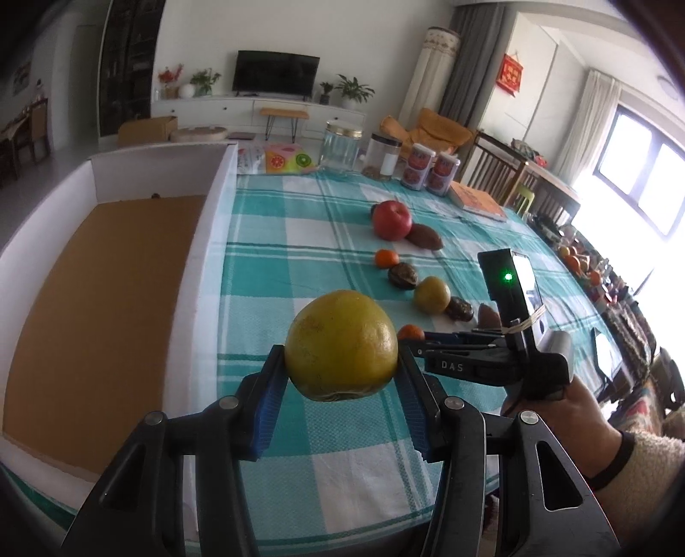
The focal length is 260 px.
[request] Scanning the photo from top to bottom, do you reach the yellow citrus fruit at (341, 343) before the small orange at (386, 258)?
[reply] No
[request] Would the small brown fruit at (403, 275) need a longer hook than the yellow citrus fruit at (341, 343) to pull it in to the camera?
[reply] Yes
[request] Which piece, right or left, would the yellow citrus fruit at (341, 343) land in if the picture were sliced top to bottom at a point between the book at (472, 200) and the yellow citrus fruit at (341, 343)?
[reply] Left
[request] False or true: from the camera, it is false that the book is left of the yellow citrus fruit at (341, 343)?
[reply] True
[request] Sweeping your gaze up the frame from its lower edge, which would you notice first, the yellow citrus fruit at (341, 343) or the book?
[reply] The yellow citrus fruit
